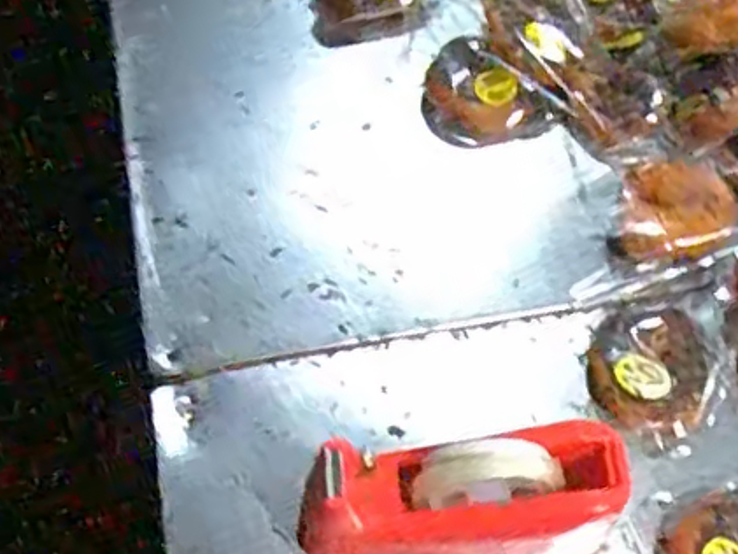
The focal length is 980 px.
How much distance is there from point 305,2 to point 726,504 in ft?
1.908

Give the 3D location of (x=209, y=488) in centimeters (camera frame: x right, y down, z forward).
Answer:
(-11.1, 14.8, 69.7)

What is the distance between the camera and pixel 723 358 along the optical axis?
0.735 metres

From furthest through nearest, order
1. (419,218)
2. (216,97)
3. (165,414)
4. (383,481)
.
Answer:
1. (216,97)
2. (419,218)
3. (165,414)
4. (383,481)

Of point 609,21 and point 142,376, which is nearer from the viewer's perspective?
point 142,376

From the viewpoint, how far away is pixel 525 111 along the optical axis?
0.841 m

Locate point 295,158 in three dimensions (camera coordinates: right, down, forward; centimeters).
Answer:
(-6.3, -10.2, 84.4)

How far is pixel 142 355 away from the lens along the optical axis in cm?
73.9

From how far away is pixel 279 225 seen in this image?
810 millimetres

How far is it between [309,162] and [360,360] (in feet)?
0.623

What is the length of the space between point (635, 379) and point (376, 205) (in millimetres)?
258

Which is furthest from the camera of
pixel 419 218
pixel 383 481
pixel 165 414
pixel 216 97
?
pixel 216 97

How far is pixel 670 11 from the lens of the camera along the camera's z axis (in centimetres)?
85.0

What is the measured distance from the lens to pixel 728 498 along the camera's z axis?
27.31 inches

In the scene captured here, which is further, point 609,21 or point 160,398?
point 609,21

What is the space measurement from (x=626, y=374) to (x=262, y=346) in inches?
10.88

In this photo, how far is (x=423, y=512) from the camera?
0.623 m

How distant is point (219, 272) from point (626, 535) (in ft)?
1.202

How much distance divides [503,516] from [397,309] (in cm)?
21.1

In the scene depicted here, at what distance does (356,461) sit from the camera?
24.97 inches

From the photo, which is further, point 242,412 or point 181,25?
point 181,25

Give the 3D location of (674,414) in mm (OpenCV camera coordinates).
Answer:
(226, 102, 718)

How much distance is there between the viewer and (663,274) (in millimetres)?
781
